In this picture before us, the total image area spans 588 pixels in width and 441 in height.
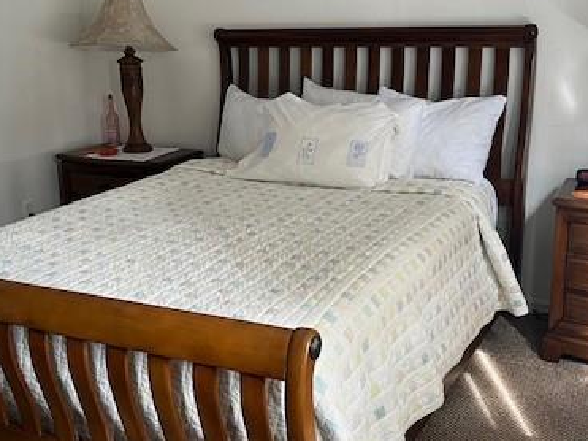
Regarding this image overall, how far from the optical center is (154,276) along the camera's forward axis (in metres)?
1.91

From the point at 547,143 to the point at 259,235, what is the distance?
1436 mm

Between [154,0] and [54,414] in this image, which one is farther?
[154,0]

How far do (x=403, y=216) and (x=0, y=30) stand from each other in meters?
2.19

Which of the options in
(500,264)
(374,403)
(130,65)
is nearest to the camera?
(374,403)

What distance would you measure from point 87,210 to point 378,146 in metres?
1.09

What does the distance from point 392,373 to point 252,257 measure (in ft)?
1.64

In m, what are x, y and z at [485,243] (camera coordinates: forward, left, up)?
(2.64, -0.69, -0.08)

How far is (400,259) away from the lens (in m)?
2.03

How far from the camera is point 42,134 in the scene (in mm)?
3744

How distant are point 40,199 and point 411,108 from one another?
1998 mm

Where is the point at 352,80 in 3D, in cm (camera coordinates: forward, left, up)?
(322, -26, 62)

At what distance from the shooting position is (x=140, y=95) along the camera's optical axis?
3581 millimetres

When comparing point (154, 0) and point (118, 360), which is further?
point (154, 0)

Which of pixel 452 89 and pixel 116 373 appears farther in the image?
pixel 452 89

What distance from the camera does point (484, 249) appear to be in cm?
266

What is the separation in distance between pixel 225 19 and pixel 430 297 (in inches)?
78.5

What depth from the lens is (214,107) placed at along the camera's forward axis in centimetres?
371

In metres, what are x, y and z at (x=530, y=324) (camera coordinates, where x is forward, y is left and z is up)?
(3.12, -1.00, -0.44)

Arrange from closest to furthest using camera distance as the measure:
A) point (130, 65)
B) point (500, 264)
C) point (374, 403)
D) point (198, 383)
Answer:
1. point (198, 383)
2. point (374, 403)
3. point (500, 264)
4. point (130, 65)

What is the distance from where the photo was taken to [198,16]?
361 centimetres

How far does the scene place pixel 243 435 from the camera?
5.09 feet

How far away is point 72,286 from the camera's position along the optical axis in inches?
73.0
